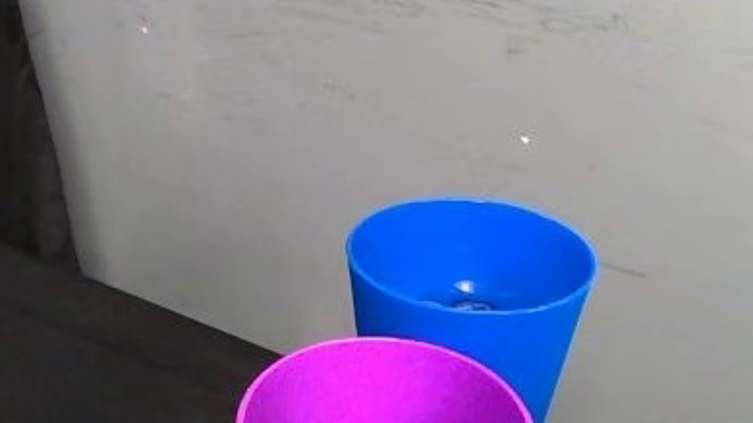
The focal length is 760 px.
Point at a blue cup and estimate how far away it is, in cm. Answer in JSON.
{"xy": [487, 281], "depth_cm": 22.2}
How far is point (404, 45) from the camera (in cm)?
61.0
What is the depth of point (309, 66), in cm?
67.2
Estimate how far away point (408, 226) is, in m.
0.217
